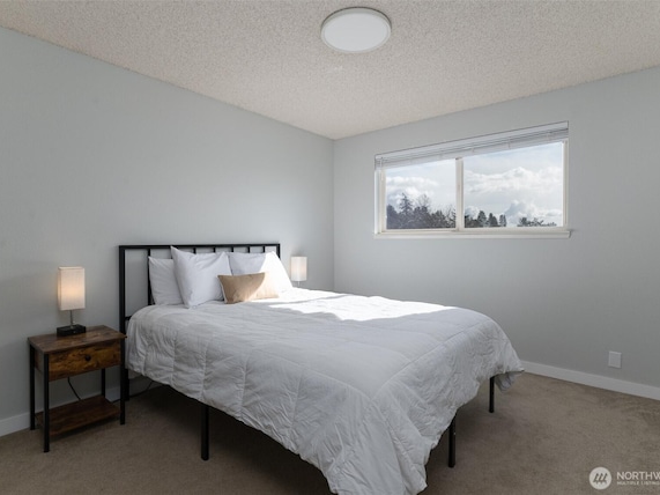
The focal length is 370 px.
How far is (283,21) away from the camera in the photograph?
87.7 inches

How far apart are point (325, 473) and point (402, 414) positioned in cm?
36

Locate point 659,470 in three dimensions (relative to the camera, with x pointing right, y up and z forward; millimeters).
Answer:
(1731, -1171, 1960)

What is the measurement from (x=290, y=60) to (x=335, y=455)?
2551mm

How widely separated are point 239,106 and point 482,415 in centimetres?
339

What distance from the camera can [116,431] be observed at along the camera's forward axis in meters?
2.31

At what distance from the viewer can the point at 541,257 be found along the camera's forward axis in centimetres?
334

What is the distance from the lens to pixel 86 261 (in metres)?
2.61

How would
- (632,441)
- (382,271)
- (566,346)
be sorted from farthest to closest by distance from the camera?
1. (382,271)
2. (566,346)
3. (632,441)

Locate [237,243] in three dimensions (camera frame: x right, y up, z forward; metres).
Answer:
(-0.92, 0.04, 3.65)

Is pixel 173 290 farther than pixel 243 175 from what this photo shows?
No

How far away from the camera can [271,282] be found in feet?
10.5

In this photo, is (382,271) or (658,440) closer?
(658,440)

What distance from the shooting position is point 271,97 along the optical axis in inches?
135

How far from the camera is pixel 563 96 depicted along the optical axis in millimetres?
3214

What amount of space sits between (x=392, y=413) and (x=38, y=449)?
6.93ft

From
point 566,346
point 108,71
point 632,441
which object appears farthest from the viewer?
point 566,346

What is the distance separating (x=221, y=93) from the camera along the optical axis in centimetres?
330

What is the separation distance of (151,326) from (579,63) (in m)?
3.60

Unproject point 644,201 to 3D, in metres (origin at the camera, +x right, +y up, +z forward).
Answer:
(2.44, 0.35, 2.89)

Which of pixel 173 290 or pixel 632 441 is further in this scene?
pixel 173 290

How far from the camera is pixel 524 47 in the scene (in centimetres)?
254

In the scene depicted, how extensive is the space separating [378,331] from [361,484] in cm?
83
